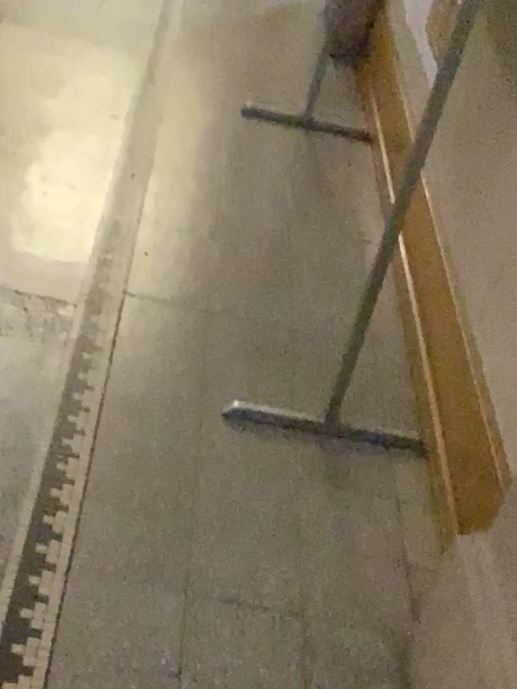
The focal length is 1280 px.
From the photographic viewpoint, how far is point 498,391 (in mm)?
2469

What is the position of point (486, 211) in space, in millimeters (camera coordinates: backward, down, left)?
(-2854, -290, -498)

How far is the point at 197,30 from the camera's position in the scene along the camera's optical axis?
188 inches

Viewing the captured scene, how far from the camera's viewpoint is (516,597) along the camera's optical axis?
174 cm

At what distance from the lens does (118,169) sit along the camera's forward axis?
350 cm

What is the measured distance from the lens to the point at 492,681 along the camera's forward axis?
5.63 feet

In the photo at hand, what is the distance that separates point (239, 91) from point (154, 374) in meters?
1.90

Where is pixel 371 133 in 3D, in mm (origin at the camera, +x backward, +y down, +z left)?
(-4075, -659, -352)

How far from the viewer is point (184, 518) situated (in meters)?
2.24

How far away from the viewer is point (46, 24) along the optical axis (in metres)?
4.39

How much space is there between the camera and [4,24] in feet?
14.1

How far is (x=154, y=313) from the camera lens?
9.35 ft

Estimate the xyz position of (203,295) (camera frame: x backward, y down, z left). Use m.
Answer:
(-2.98, -0.11, 0.13)
